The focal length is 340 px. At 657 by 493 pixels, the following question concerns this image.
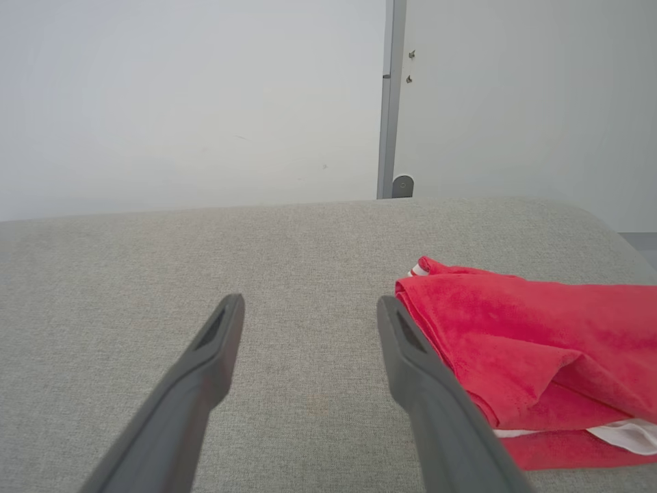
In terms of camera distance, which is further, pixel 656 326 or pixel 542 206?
pixel 542 206

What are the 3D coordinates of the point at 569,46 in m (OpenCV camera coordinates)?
(0.423, -0.351, 0.600)

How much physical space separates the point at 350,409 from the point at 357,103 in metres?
0.495

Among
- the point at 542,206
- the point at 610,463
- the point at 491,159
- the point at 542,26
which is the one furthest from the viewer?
the point at 491,159

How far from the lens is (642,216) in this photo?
0.799 meters

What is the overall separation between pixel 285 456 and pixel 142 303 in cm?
19.0

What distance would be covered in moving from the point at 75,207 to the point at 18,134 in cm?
17.8

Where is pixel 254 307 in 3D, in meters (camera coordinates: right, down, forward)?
(-0.065, 0.054, 0.296)

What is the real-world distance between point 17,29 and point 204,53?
0.317m

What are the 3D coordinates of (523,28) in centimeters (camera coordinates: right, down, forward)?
(33.3, -37.3, 58.3)

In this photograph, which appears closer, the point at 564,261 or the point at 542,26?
the point at 564,261

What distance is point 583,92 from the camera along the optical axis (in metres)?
0.644

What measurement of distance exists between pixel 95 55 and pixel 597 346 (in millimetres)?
744

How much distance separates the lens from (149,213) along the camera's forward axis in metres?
0.452

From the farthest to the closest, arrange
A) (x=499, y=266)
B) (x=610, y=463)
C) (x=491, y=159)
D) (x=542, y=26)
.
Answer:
1. (x=491, y=159)
2. (x=542, y=26)
3. (x=499, y=266)
4. (x=610, y=463)

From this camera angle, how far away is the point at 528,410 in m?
0.199

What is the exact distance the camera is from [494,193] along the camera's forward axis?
2.550ft

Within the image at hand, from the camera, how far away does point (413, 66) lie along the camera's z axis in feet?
2.029

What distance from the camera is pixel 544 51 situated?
604 millimetres

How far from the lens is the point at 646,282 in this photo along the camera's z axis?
12.51 inches

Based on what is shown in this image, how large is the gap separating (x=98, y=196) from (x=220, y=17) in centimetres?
45.7

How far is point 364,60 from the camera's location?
535 mm

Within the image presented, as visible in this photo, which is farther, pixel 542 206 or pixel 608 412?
pixel 542 206
